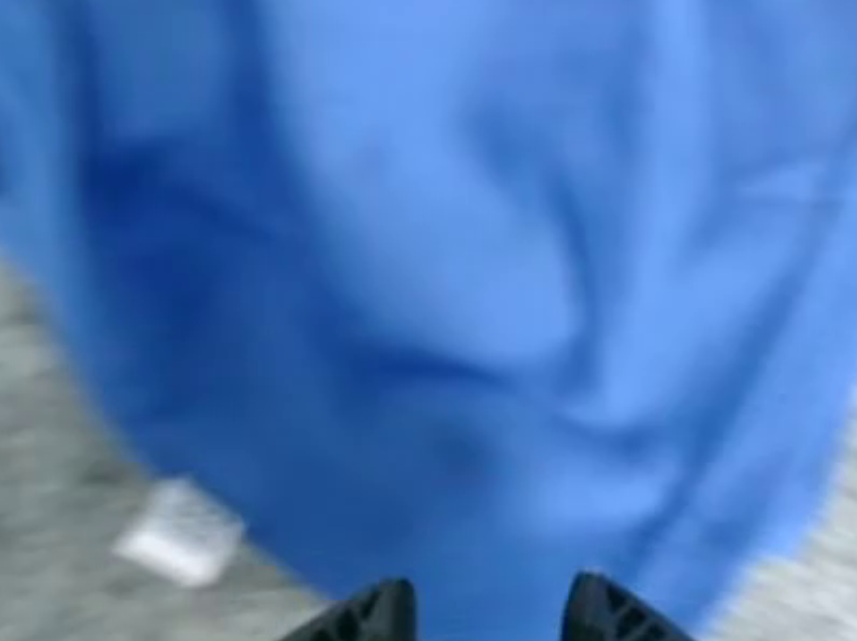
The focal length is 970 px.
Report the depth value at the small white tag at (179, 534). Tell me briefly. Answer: Approximately 169 mm.
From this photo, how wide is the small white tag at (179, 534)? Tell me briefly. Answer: Something like 18 mm.
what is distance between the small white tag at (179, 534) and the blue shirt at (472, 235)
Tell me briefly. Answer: Best guess: 73 mm.
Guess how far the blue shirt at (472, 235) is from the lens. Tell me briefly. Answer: Estimated at 174 mm.
